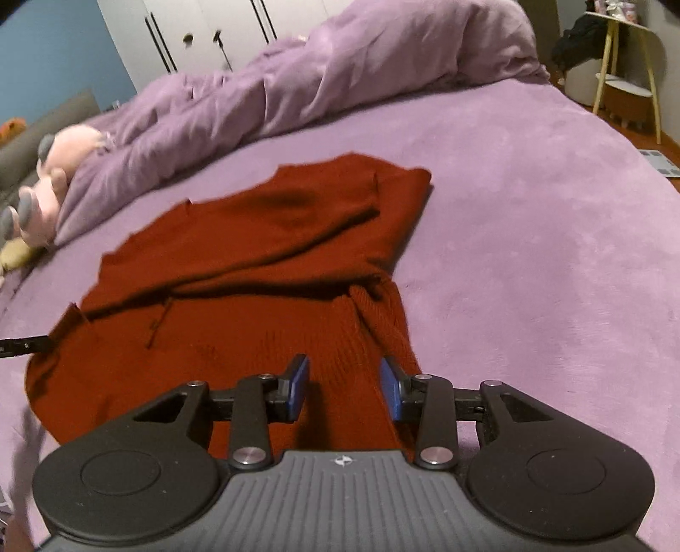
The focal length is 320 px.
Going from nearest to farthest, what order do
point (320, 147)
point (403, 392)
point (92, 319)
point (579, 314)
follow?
point (403, 392)
point (579, 314)
point (92, 319)
point (320, 147)

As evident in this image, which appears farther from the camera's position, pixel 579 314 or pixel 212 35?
pixel 212 35

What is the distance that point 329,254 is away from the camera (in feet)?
0.793

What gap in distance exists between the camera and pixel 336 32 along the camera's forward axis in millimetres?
492

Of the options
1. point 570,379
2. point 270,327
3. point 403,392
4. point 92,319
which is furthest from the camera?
point 92,319

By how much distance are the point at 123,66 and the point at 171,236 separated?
254.1 cm

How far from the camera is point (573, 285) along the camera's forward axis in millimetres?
160

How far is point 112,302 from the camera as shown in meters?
0.289

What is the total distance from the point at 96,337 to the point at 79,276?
1.048 ft

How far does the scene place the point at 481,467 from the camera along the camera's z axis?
0.050 meters

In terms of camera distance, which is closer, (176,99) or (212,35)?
(176,99)

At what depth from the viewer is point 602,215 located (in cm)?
18.9

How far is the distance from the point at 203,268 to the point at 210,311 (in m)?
0.054

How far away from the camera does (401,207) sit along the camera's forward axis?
0.252m

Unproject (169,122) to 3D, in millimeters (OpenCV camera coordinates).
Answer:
(-385, -369, 555)

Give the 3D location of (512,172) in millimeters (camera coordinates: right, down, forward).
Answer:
(165, -113, 263)

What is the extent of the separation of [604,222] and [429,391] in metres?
0.222

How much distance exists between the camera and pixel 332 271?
21.5 centimetres

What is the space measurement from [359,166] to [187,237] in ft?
0.707

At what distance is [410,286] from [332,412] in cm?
10.4

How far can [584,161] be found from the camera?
242 millimetres

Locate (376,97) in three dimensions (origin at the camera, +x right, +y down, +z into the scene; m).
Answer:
(0.059, -0.346, 0.496)

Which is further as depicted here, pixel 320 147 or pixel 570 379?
pixel 320 147
